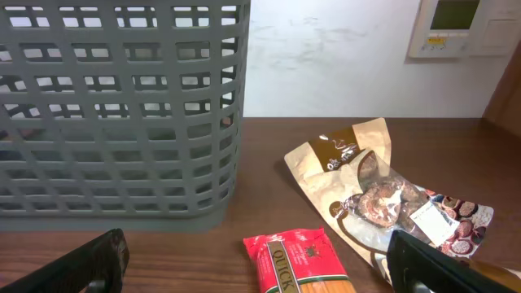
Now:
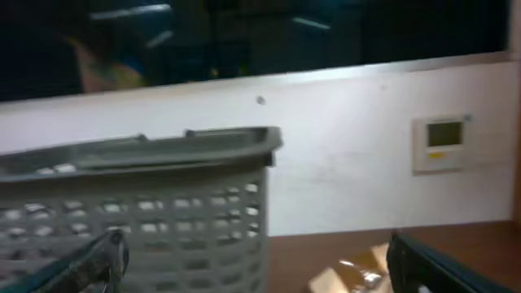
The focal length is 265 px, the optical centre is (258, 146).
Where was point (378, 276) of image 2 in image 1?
[353, 151]
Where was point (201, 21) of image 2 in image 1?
out of view
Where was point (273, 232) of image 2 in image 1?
[246, 112]
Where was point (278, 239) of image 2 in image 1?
[252, 119]
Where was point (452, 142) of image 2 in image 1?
[459, 27]
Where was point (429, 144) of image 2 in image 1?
[433, 26]
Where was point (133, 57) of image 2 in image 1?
out of view
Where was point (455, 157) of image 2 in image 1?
[456, 45]
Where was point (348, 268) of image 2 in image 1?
[324, 142]
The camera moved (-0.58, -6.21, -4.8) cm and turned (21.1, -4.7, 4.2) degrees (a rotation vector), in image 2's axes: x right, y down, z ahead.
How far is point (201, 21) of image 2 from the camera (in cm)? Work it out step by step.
Match in image 1: out of view, so can't triangulate
Depth by eye: about 61.8 cm
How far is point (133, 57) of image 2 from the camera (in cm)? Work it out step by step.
Match in image 1: out of view, so can't triangulate
Depth by eye: about 63.8 cm
